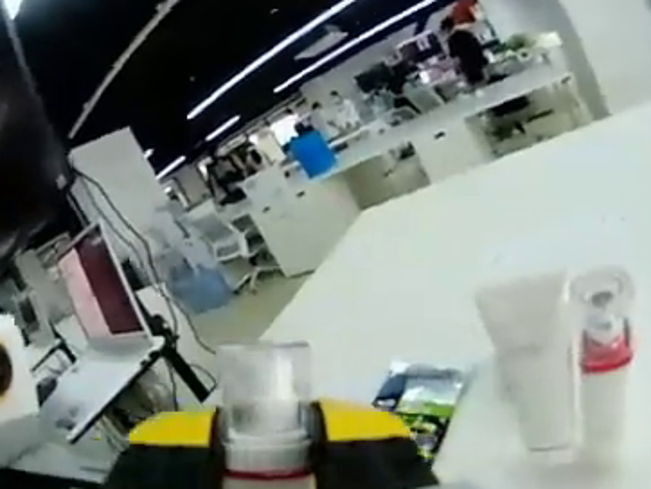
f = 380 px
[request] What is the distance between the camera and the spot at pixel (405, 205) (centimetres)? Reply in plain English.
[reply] The spot at pixel (405, 205) sits 110.8 cm from the camera.
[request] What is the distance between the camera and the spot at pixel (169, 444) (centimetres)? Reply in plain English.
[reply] The spot at pixel (169, 444) sits 8.2 cm from the camera.
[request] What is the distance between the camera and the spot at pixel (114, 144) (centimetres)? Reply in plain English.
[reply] The spot at pixel (114, 144) sits 425.9 cm from the camera.
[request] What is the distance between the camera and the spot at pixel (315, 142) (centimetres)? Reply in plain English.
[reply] The spot at pixel (315, 142) sits 299.2 cm from the camera.
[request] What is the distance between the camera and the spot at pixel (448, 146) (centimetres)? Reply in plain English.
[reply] The spot at pixel (448, 146) sits 223.5 cm from the camera.
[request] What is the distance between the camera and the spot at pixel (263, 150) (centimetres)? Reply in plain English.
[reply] The spot at pixel (263, 150) sits 479.5 cm from the camera.
